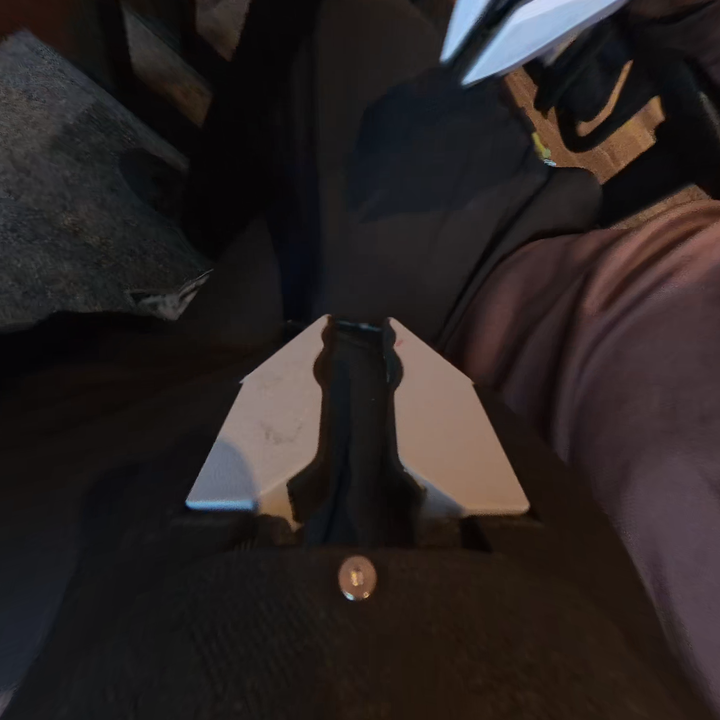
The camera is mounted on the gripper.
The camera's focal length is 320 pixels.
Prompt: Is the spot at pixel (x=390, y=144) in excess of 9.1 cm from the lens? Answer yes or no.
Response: yes

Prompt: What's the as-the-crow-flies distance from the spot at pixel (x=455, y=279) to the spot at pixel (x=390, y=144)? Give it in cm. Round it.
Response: 10 cm

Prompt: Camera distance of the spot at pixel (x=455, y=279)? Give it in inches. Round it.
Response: 9 in

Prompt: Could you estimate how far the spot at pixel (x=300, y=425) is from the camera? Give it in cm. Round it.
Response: 8 cm

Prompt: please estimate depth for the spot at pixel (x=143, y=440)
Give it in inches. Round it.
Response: 6 in

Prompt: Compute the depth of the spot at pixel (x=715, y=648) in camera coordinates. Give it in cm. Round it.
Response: 10 cm

